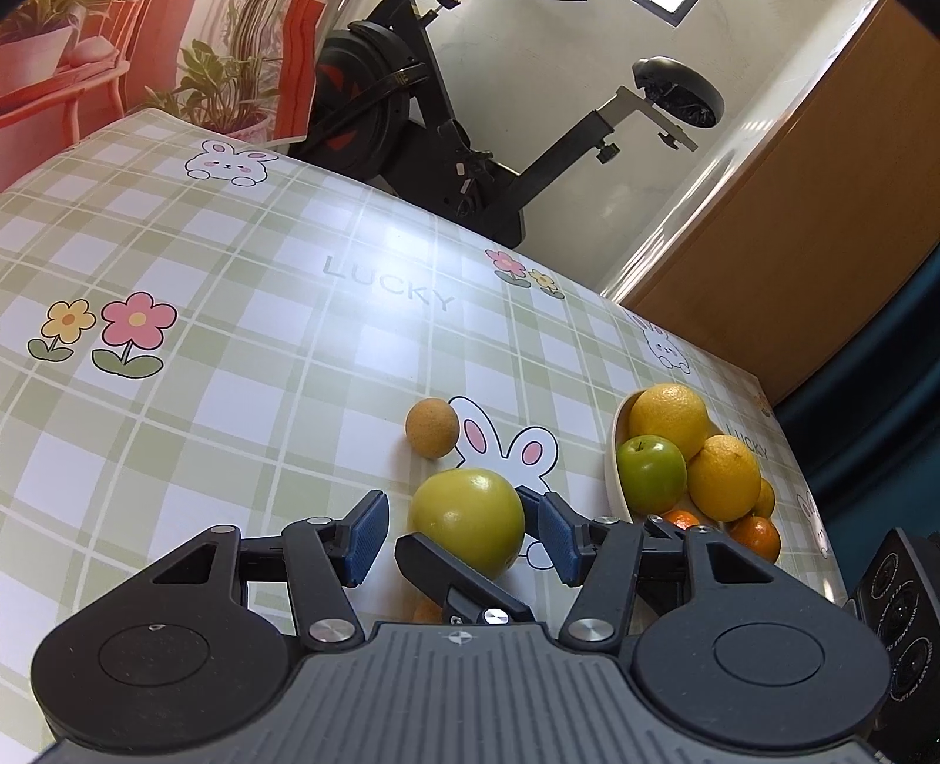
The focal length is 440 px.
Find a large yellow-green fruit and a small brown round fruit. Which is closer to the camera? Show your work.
Large yellow-green fruit: at (469, 520), depth ≈ 14.1 cm
Small brown round fruit: at (432, 426), depth ≈ 19.5 cm
Depths: 14.1 < 19.5
Answer: large yellow-green fruit
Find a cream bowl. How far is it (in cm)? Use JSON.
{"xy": [614, 471], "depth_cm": 22.6}
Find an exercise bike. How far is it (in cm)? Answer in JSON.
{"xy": [465, 148], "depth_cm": 71.8}
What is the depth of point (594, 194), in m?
1.128
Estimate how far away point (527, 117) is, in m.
1.056
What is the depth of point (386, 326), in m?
0.251
